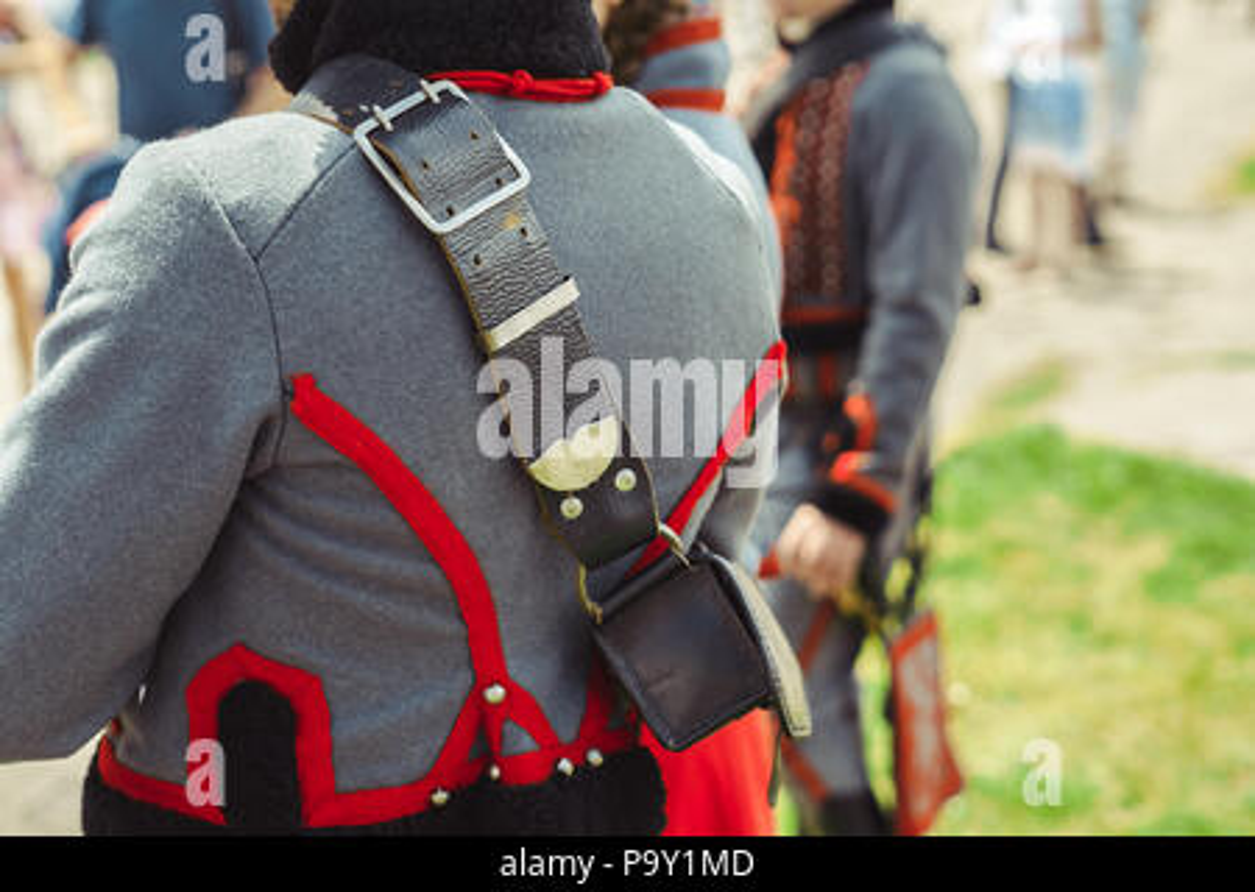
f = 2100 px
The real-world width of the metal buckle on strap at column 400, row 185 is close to 8.5 centimetres.
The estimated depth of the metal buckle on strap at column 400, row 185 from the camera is 114.0 centimetres.
